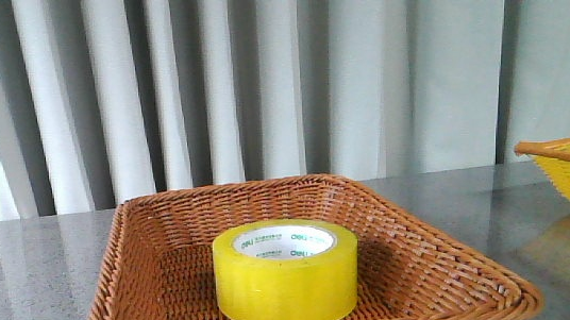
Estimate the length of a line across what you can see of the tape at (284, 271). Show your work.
Real span ≈ 10.4 cm
Edge pixels: (215, 274), (356, 274)
Apparent span = 356 - 215 = 141 px
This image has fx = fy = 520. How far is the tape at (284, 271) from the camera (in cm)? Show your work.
Depth = focal length · real span / apparent span = 520 · 10.4 / 141 = 38.4 cm
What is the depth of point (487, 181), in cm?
74.1
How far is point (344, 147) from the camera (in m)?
0.79
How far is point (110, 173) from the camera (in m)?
0.79
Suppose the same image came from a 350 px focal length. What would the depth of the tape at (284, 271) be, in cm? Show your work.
Depth = focal length · real span / apparent span = 350 · 10.4 / 141 = 25.8 cm
